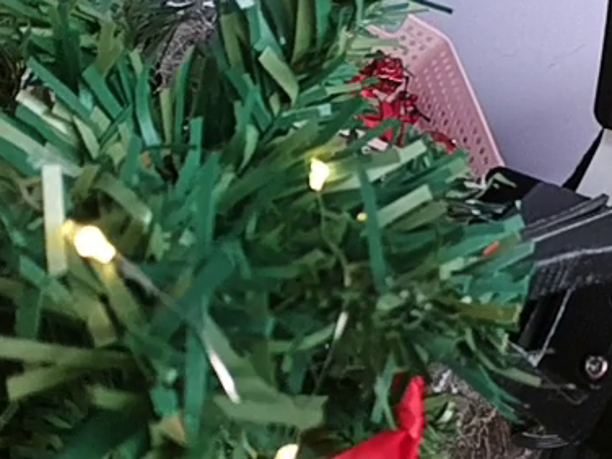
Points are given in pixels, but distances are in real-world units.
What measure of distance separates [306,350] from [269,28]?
4.8 cm

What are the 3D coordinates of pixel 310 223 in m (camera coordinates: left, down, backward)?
(-0.001, -0.001, -0.083)

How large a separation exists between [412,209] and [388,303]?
0.052 ft

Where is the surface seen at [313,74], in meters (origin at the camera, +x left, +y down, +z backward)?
(-0.001, -0.025, -0.086)

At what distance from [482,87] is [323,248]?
740 millimetres

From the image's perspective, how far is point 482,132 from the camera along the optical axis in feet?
1.78

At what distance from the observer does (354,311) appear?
0.08 m

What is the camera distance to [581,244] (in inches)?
4.68

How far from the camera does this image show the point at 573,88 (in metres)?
0.67

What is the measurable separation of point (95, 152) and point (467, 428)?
399 millimetres

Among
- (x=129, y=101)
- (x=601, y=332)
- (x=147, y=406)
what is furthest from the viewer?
(x=601, y=332)

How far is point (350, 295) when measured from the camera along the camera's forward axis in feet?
0.26

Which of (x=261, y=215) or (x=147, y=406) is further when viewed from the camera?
(x=261, y=215)

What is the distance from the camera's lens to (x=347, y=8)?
3.14 inches

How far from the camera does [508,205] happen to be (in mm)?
167

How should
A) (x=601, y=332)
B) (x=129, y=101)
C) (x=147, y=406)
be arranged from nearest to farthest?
(x=147, y=406) < (x=129, y=101) < (x=601, y=332)

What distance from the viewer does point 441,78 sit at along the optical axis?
2.052 ft

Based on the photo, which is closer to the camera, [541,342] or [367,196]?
[367,196]

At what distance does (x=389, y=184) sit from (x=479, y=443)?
37.6 cm

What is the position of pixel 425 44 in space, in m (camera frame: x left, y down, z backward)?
(-0.145, -0.229, -0.653)

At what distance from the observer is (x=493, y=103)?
2.444 ft
